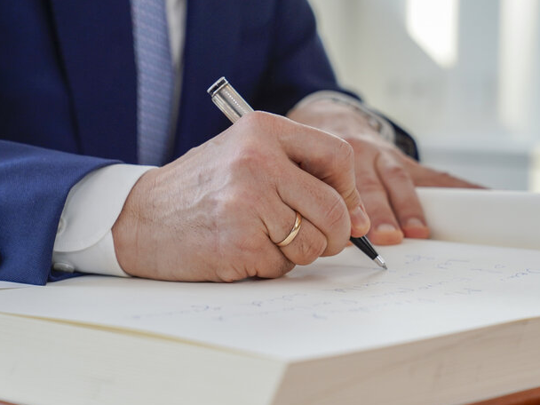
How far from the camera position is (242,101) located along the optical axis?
22.8 inches

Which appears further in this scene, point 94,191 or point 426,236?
point 426,236

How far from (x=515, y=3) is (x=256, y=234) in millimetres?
2129

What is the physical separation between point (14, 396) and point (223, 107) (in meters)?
0.30

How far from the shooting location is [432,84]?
2689 mm

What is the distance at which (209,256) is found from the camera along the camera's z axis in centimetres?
50

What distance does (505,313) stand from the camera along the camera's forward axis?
0.37m

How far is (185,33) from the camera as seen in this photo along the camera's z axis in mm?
908

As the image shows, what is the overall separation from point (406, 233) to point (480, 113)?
6.42 feet

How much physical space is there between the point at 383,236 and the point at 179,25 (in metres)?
0.43

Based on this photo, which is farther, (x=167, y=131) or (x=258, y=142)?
(x=167, y=131)

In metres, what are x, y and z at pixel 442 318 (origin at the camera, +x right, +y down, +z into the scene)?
(0.09, 0.06, 0.37)

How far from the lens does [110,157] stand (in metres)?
0.84

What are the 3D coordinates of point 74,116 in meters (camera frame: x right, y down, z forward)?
(-0.22, -0.10, 0.80)

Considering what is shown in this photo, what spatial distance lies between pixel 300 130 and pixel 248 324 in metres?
0.20

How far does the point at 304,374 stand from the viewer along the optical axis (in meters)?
0.29

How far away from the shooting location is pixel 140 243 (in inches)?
20.3

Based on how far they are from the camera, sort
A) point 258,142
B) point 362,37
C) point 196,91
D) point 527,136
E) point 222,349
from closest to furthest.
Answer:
point 222,349 → point 258,142 → point 196,91 → point 527,136 → point 362,37

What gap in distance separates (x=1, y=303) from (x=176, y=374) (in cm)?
14

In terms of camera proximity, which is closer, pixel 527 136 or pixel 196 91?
pixel 196 91

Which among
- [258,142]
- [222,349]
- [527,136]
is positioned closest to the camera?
[222,349]

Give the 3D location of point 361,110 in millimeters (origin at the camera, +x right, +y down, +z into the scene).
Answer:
(124, -125, 982)

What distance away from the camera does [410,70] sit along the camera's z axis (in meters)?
2.79
